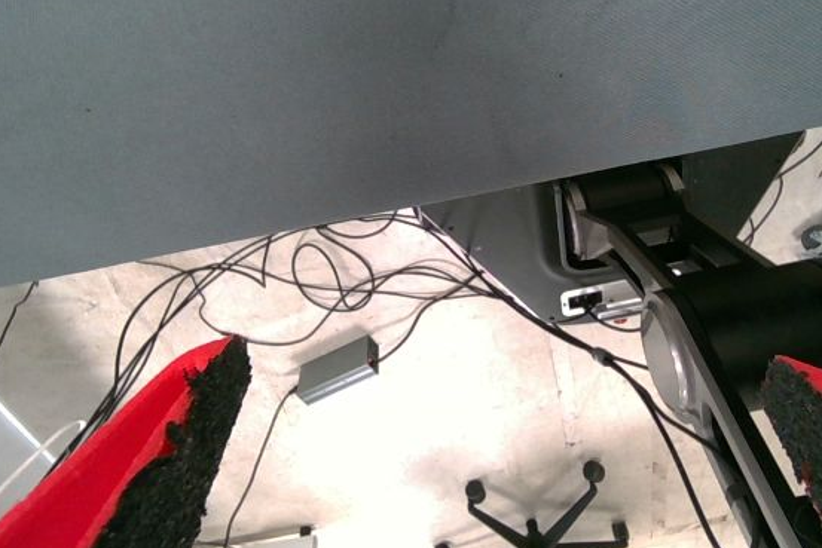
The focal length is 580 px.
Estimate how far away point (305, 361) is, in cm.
147.9
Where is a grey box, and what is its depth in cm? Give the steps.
Location: (350, 364)
Edges: (298, 387), (377, 352)
Span in pixels = √((377 - 298)² + (387 - 352)²) = 86 px
True span ≈ 22.5 cm
Depth = focal length × true span / span in pixels = 580 × 22.5 / 86 = 151.7 cm
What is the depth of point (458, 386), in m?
1.555
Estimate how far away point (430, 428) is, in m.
1.639
